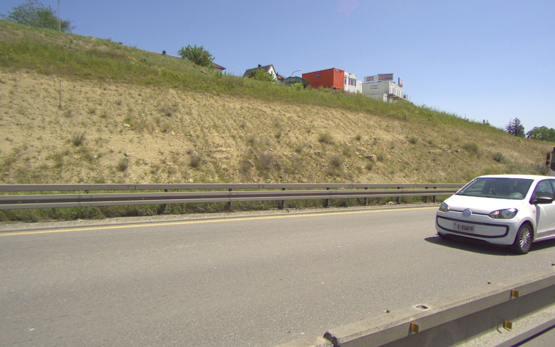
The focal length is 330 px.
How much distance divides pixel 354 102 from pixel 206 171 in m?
20.8

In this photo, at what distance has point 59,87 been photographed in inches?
637

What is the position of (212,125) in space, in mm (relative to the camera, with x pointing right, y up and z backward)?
(-3635, 2580, -18278)

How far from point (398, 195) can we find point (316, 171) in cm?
465

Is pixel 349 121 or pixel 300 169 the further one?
pixel 349 121

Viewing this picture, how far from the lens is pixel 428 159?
25545 millimetres

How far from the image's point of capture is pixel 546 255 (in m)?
6.03

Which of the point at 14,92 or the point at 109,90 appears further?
the point at 109,90

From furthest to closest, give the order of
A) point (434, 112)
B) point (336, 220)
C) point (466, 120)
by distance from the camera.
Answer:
point (466, 120) → point (434, 112) → point (336, 220)

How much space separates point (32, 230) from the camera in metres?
6.86

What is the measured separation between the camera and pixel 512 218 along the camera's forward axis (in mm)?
6606

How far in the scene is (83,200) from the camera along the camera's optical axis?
8037 mm

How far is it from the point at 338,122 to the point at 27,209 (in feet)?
70.2

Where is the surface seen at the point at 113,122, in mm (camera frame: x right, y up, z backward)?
(-7661, 2286, -15263)

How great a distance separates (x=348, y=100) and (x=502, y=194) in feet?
81.5

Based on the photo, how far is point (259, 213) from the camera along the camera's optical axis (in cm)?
991

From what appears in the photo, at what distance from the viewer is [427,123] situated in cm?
3386

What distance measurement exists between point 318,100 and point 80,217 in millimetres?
23055

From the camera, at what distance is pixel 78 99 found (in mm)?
15955

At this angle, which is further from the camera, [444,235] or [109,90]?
[109,90]

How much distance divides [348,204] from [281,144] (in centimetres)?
758

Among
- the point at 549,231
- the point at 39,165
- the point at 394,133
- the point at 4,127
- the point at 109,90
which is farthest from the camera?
the point at 394,133

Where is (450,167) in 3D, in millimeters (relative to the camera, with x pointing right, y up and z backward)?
(13443, 477, -25900)
